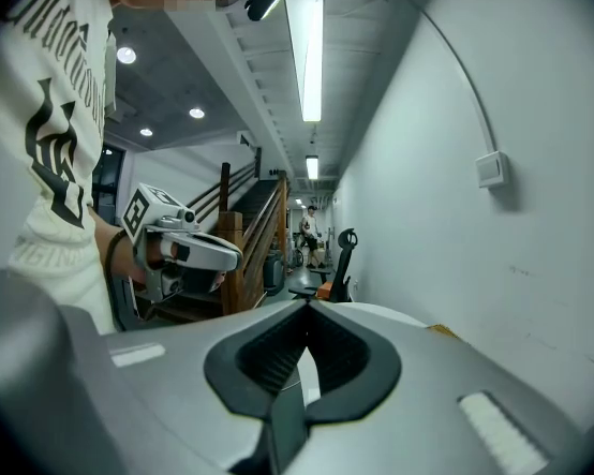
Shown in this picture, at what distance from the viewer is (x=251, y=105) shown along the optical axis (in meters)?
1.327

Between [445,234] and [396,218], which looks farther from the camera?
[396,218]

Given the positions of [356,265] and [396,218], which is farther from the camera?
[356,265]

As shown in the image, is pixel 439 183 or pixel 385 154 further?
pixel 385 154

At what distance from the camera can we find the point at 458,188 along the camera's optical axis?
16.00 inches

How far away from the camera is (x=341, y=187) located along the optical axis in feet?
10.462

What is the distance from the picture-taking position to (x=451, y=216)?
1.497 feet

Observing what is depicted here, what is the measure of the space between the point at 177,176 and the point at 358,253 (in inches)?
118.49

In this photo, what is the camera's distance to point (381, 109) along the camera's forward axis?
975 mm

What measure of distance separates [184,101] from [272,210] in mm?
5021

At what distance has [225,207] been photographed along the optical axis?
3.556 meters

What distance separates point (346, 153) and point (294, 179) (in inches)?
72.09

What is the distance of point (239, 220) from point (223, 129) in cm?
624.8

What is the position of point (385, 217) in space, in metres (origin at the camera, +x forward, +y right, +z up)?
(1.120, 0.671, 0.148)

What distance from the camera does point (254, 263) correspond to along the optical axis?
83.34 inches

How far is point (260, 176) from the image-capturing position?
5.586 m

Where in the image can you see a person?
[310, 234]

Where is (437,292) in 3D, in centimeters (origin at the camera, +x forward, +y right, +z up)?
(53.1, 58.6, -24.5)
